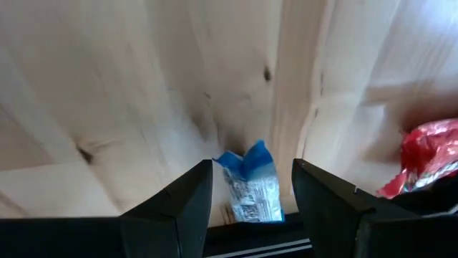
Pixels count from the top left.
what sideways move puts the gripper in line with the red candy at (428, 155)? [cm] right by 9.7 cm
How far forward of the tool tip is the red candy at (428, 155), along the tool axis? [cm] around 1.8 cm
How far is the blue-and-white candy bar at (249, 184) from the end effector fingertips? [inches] around 0.5 in
